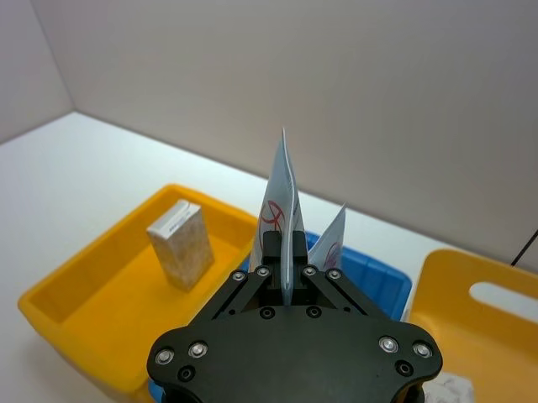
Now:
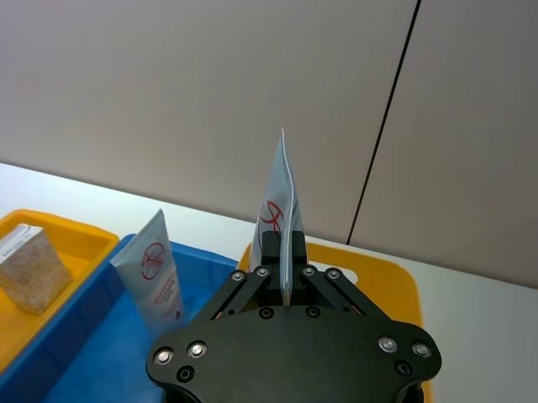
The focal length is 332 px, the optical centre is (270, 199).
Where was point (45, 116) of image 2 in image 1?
[196, 93]
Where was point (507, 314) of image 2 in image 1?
out of view
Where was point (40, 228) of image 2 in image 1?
[198, 207]
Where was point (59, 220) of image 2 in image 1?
[208, 199]
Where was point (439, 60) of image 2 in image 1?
out of view
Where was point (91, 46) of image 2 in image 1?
[259, 20]
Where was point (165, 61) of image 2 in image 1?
[340, 36]
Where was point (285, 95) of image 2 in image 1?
[489, 78]
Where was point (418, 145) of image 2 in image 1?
out of view
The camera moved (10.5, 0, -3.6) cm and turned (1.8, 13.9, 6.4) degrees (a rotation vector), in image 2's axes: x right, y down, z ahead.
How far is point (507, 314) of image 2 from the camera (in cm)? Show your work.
Same point in image 1: out of view, so can't triangulate
Estimated depth ~ 47.0 cm
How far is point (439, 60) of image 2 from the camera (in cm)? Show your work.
Same point in image 1: out of view, so can't triangulate
Estimated depth ~ 34.6 cm
